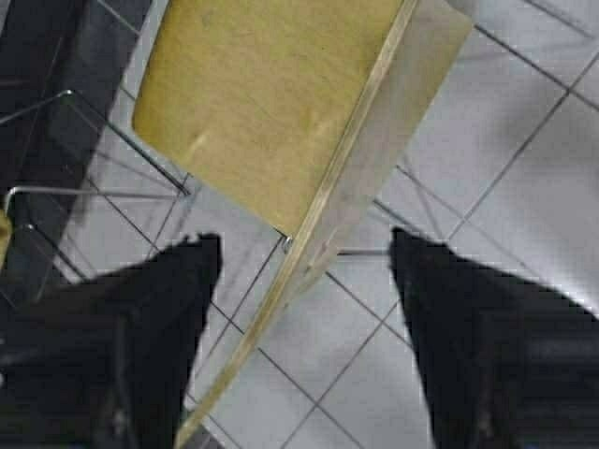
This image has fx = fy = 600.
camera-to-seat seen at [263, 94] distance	80cm
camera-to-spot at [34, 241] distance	166cm
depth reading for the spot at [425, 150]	110cm
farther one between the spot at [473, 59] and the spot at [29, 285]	the spot at [29, 285]
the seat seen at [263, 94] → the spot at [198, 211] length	62cm
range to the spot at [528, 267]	107cm
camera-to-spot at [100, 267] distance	157cm
